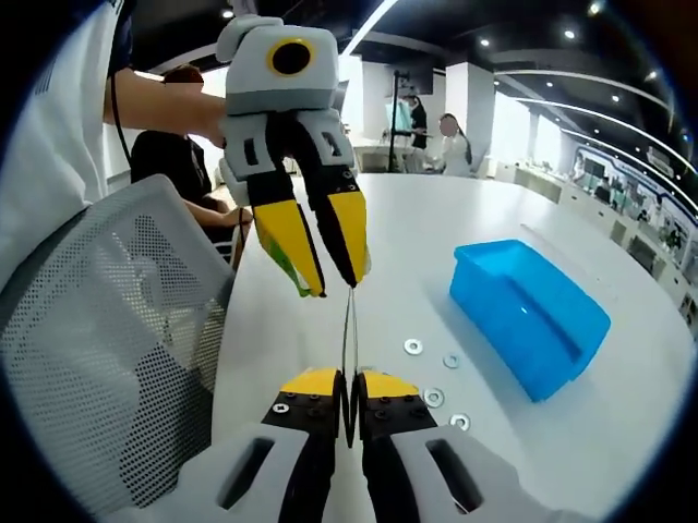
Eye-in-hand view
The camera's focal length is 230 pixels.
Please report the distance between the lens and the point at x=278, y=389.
14.3 centimeters.
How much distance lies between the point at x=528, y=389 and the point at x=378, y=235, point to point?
28.4 centimeters.
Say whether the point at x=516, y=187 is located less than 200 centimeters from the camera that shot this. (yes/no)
Yes.
